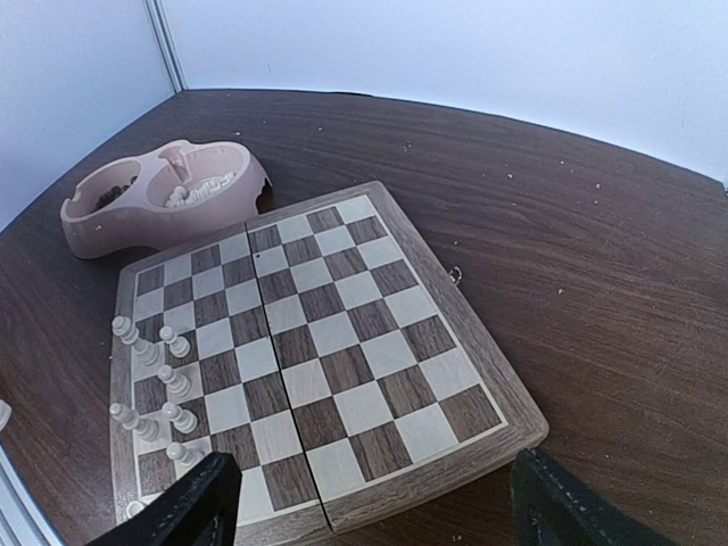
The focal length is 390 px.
Straight-line distance, point (272, 48) to point (183, 378) in millimeters? Digits only.
660
Straight-line distance, point (60, 451) to point (407, 89) in millimeters? Digits only.
680
Straight-line distance, point (338, 212) to point (349, 397) in millimeters? Digits only.
186
Looking at this photo, is point (407, 89) or point (542, 64) farther from where the picture was taken?
point (407, 89)
Order point (349, 397) and point (272, 48) by distance to the camera: which is closest?
point (349, 397)
Compute the depth of point (183, 378) in camera coordinates. Use millimeters. Digits only.
246
Camera-to-point (60, 451) range in millimeters? Digits only.
232
